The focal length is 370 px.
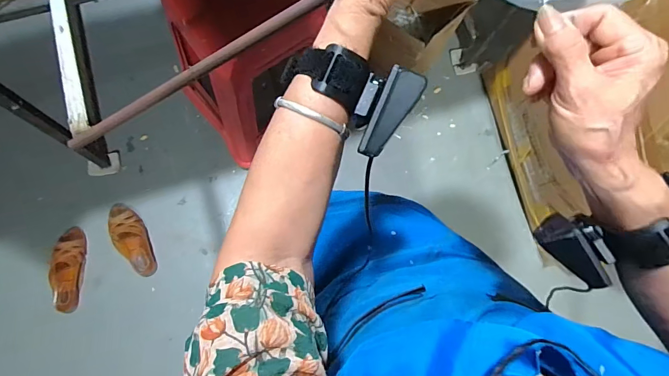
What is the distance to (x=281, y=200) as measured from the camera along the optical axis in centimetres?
24.9

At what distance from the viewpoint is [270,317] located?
0.200 metres

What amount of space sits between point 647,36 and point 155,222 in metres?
1.122

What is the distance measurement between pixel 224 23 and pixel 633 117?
0.713m

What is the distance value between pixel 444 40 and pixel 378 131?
3.674 feet

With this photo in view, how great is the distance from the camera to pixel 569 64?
0.254 metres

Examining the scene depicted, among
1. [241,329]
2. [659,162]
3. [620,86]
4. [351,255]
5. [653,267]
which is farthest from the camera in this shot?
[659,162]

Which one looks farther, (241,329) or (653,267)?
(653,267)

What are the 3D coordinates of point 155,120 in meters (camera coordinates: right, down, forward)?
(-0.560, -0.210, 1.119)

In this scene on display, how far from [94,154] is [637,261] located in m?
1.209

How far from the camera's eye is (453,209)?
3.975ft

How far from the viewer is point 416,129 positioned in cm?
120.9

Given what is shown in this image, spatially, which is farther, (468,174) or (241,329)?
(468,174)

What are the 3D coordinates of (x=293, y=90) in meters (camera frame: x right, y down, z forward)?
(-0.031, -0.071, 0.270)

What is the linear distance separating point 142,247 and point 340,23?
0.994 metres

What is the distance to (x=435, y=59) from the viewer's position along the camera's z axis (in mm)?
1264

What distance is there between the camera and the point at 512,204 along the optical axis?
1.212m

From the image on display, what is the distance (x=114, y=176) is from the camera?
1.086 meters

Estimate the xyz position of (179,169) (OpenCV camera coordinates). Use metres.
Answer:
(-0.496, -0.059, 1.143)

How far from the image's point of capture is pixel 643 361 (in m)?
0.234

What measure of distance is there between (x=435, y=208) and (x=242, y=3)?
806 millimetres

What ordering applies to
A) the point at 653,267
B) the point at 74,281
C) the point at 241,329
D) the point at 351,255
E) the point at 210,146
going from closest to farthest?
the point at 241,329 < the point at 653,267 < the point at 351,255 < the point at 74,281 < the point at 210,146
